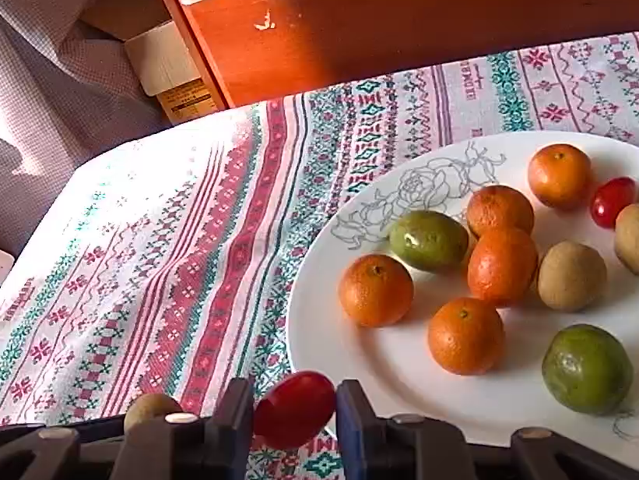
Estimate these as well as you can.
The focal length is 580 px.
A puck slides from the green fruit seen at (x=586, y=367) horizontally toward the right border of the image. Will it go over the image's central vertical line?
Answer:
no
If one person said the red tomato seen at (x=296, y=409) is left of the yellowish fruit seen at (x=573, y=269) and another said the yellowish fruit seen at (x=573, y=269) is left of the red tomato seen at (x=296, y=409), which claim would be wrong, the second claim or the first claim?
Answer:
the second claim
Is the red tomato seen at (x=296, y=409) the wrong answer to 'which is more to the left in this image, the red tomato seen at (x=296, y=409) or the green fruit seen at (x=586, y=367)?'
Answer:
no
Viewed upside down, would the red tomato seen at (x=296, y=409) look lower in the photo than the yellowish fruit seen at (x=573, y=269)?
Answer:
no
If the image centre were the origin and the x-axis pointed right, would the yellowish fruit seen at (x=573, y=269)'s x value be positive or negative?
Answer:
positive
